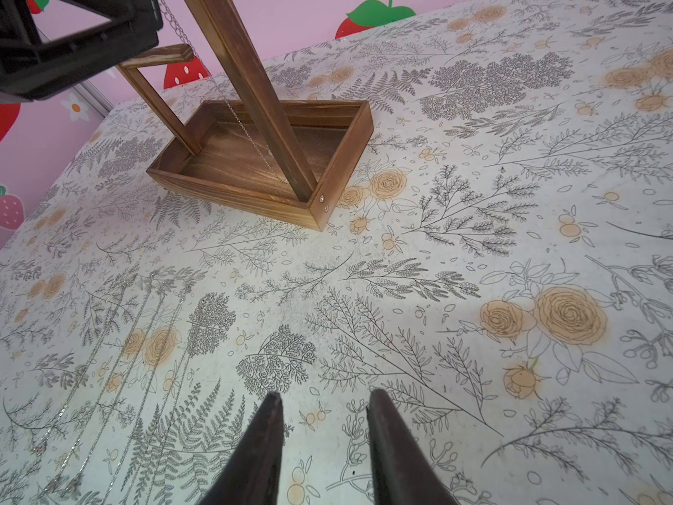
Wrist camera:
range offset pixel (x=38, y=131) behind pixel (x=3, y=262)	125 millimeters
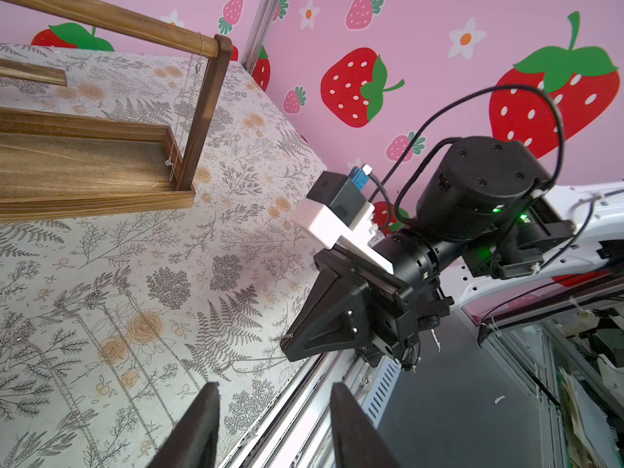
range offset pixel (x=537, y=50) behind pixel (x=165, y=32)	309 millimeters
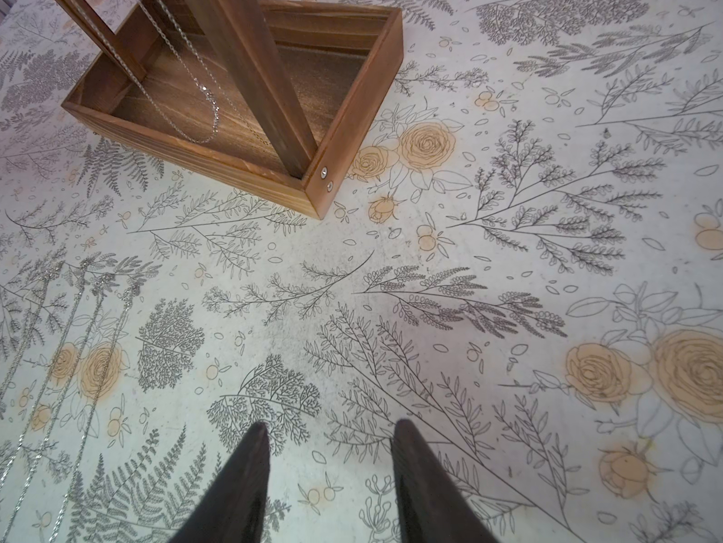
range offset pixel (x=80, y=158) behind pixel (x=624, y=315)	125 millimeters
